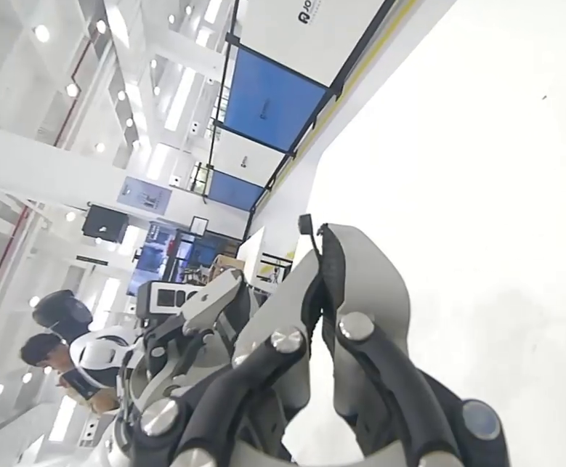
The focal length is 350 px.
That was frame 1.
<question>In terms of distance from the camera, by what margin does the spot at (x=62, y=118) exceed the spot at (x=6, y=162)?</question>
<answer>1.09 meters</answer>
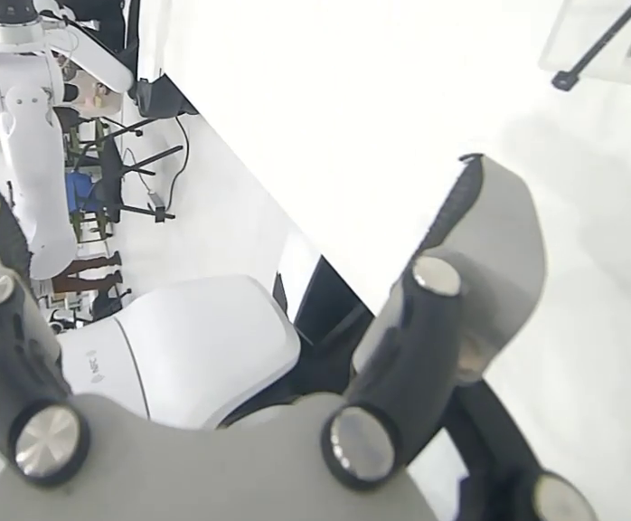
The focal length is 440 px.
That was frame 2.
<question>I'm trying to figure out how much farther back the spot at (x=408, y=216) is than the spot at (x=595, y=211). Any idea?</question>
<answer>0.06 meters</answer>
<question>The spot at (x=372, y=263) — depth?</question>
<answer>0.27 meters</answer>
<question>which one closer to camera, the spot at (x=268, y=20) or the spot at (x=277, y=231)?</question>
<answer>the spot at (x=268, y=20)</answer>
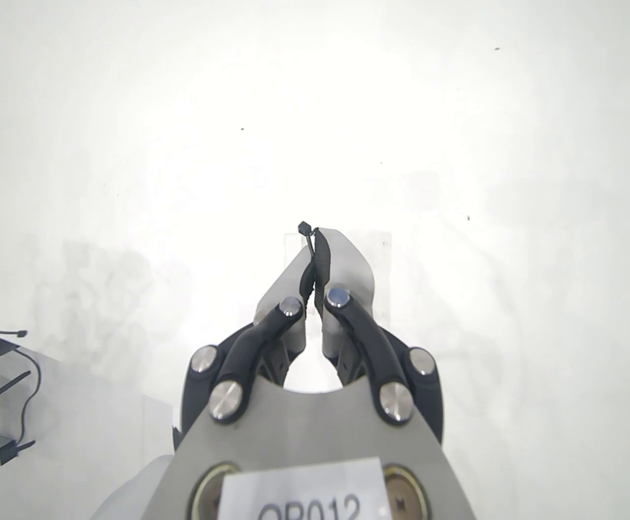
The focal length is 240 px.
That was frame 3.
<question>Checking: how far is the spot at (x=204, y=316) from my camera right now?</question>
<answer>0.27 meters</answer>
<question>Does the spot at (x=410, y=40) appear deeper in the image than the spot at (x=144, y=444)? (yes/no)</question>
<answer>no</answer>
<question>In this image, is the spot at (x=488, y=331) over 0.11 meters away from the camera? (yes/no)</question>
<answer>yes</answer>
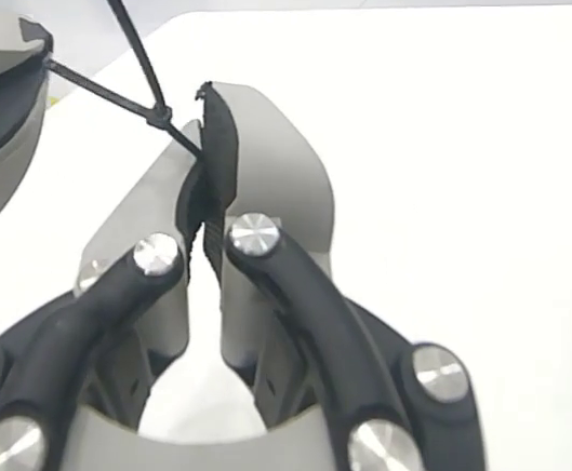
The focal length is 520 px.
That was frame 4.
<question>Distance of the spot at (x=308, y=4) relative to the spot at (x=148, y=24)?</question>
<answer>0.86 meters</answer>
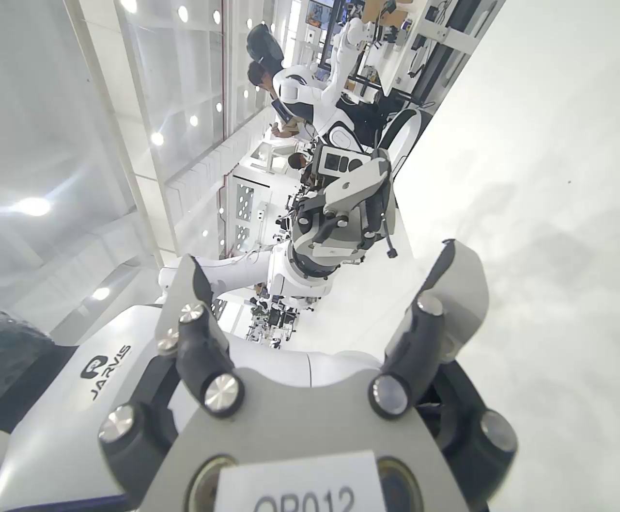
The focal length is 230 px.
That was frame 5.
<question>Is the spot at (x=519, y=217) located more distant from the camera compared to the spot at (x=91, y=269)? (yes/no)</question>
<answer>no</answer>
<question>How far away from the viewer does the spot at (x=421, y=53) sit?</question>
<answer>2.28 meters</answer>
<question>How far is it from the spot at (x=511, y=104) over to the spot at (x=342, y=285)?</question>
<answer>2.95 meters</answer>
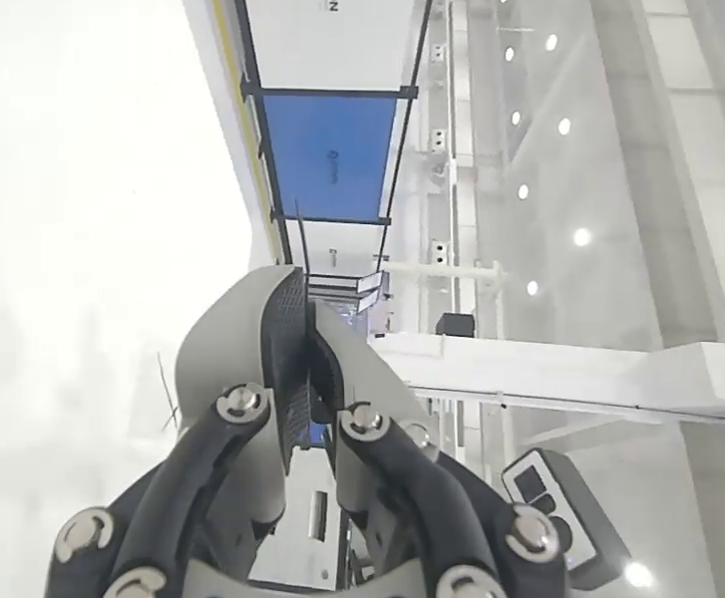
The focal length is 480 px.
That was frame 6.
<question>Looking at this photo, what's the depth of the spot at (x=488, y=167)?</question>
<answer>6.50 meters</answer>
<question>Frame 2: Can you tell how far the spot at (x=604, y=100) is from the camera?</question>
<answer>0.16 meters</answer>
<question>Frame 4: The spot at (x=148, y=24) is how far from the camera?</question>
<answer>2.25 meters</answer>
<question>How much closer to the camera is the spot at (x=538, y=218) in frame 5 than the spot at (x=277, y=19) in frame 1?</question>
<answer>2.44 meters</answer>
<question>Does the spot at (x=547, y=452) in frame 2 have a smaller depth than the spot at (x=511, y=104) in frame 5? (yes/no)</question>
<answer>yes</answer>
